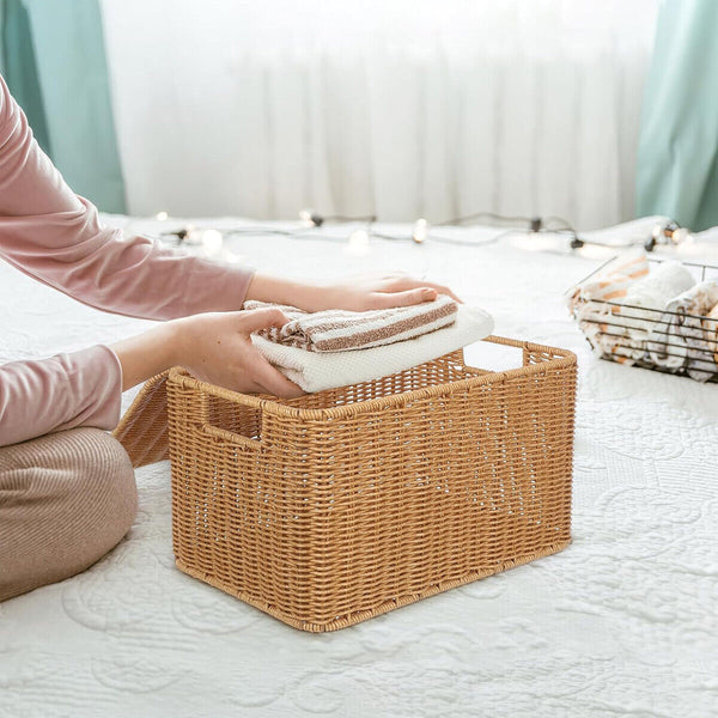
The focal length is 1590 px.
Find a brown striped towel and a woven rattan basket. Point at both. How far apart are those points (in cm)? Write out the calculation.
Brown striped towel: pixel (357, 326), depth ≈ 141.1 cm
Woven rattan basket: pixel (372, 485), depth ≈ 134.4 cm
Gap in the image plane ≈ 13.7 cm
Depth gap = 141.1 - 134.4 = 6.7 cm
Straight-line distance = √(gap in the image plane² + depth gap²) = √(13.7² + 6.7²) = 15.3 cm
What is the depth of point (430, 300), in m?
1.50
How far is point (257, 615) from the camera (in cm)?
137.7
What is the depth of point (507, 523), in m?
1.45
